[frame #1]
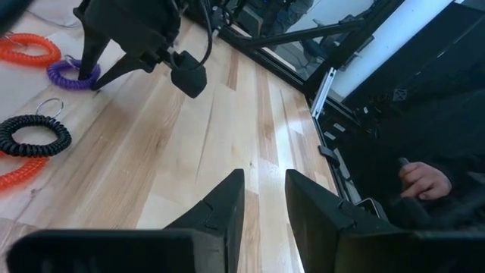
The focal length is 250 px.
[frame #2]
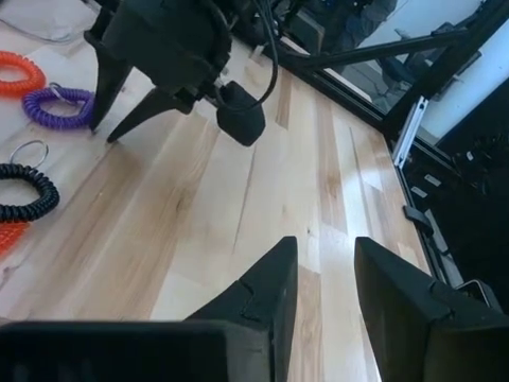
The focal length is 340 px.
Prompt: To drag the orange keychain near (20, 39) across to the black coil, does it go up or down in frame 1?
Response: Down.

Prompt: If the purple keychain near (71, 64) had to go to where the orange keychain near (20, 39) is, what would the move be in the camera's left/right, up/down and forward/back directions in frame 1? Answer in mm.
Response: 38 mm to the left, then 20 mm up, then 21 mm back.

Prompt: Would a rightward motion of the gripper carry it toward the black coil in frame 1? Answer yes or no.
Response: No.

